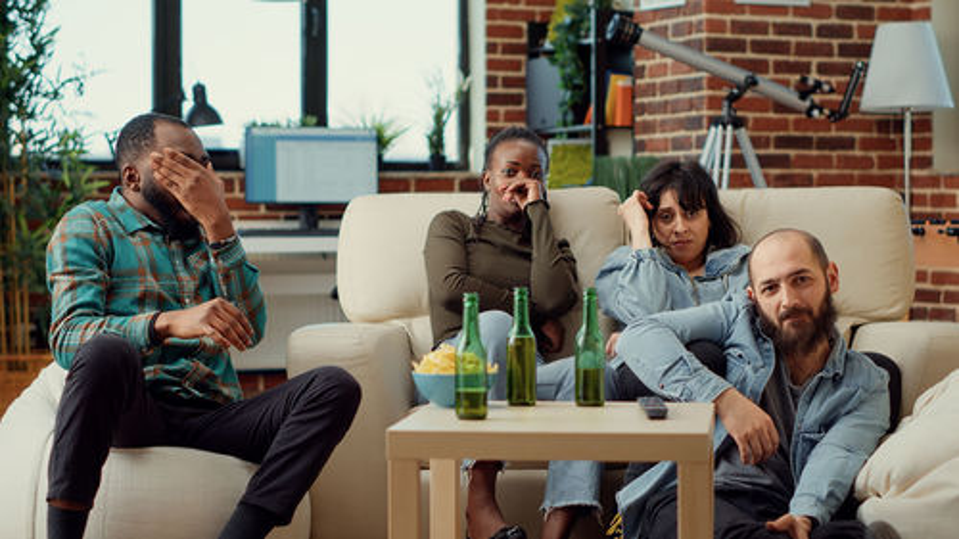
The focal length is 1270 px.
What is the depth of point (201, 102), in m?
5.414
